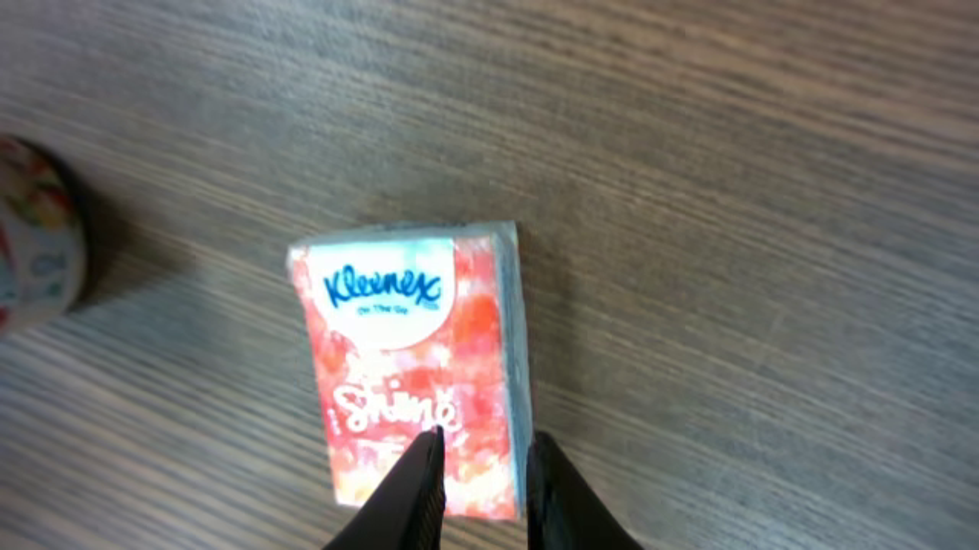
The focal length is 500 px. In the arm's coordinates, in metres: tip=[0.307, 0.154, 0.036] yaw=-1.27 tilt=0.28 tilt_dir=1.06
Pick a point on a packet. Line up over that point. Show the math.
Packet: at (409, 292)
Going straight down, the gripper lands at: (500, 409)
Offset right in the image ~ -0.020 m
Offset up in the image ~ 0.026 m
Image right, in the arm's axes = (cos(yaw), sin(yaw)) = (cos(-1.27), sin(-1.27)) = (0.296, -0.955)
Image up, in the arm's axes = (-sin(yaw), cos(yaw)) = (0.955, 0.296)
Move = offset right * image right + offset up * image up = -0.020 * (0.296, -0.955) + 0.026 * (0.955, 0.296) = (0.019, 0.027) m
Goal = tip + move = (0.307, 0.154) + (0.019, 0.027) = (0.326, 0.181) m
Distance to move = sqrt(0.019**2 + 0.027**2) = 0.033 m
Lined up before moving (within 0.02 m)? 0.033 >= 0.02, so no
